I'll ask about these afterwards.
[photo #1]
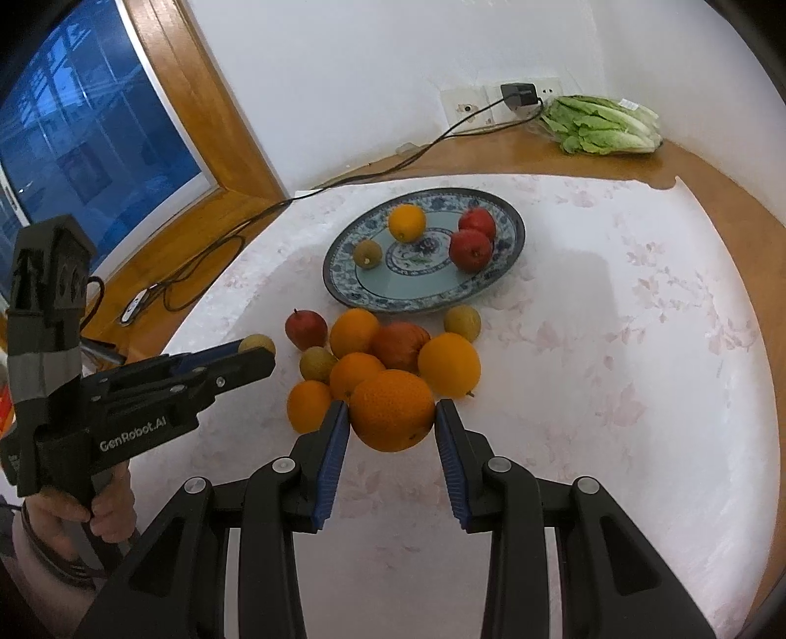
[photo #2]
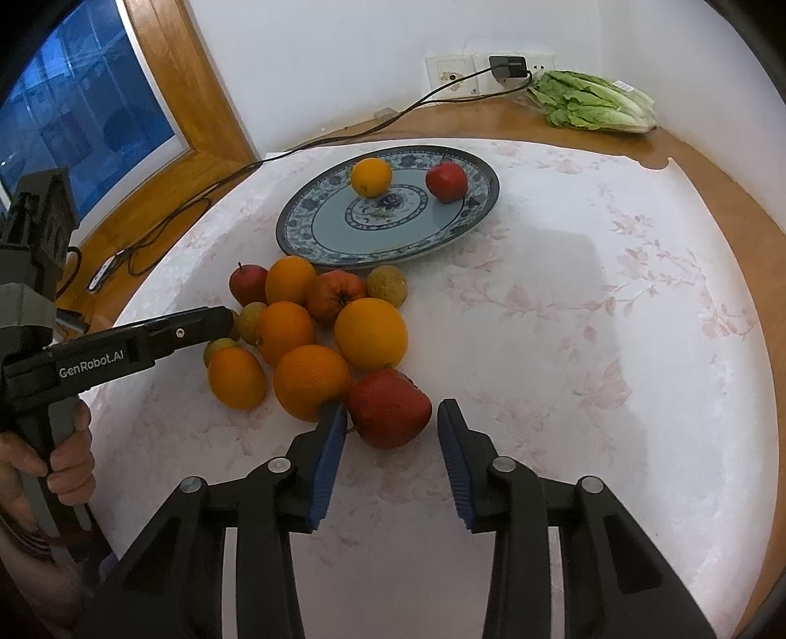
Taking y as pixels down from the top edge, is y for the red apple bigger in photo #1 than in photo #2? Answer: No.
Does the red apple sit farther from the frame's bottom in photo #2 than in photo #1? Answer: No.
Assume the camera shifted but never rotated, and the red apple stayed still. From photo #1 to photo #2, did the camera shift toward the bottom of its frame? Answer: No.
